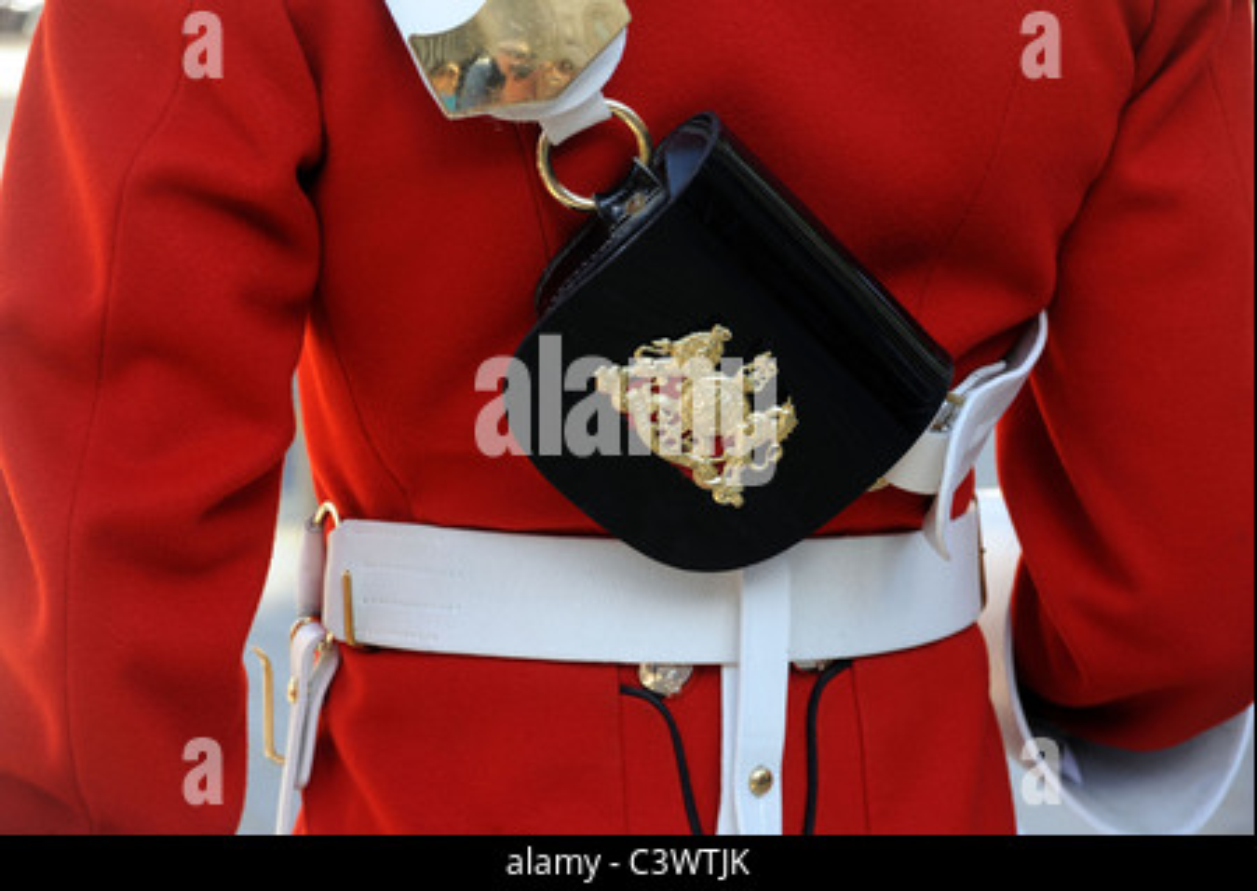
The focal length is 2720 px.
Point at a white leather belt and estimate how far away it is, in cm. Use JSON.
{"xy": [657, 604], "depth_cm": 130.8}
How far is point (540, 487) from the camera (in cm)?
129.5
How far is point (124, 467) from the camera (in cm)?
122.6
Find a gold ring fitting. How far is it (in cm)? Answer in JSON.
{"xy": [587, 199], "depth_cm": 123.2}
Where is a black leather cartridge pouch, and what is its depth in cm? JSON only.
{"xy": [719, 361], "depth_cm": 123.8}
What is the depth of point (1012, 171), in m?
1.29
